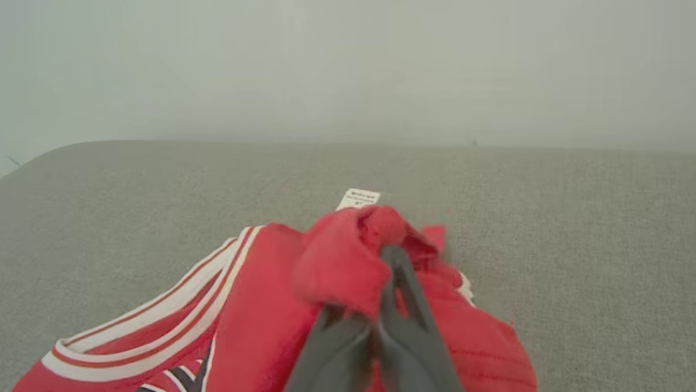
**Question:** Depth to the surface at [118, 23], please. (in inches)
**Answer:** 25.3 in

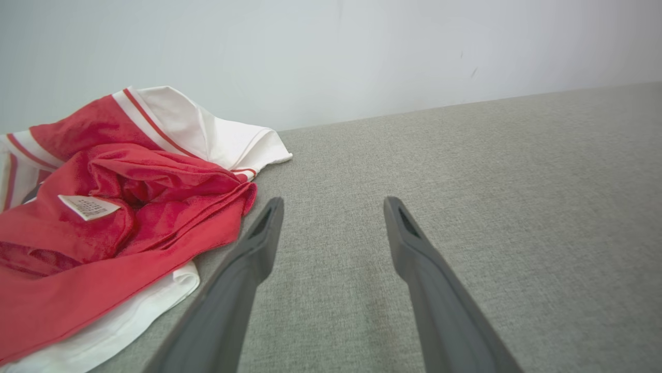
**Question:** Depth to the surface at [545, 254], please. (in inches)
**Answer:** 5.5 in

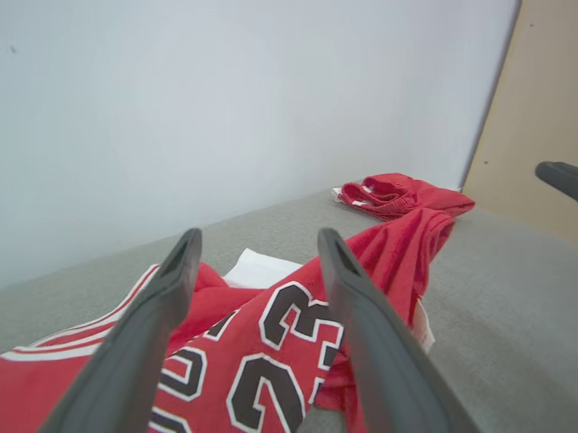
**Question:** Depth to the surface at [265, 252], please. (in inches)
**Answer:** 14.2 in

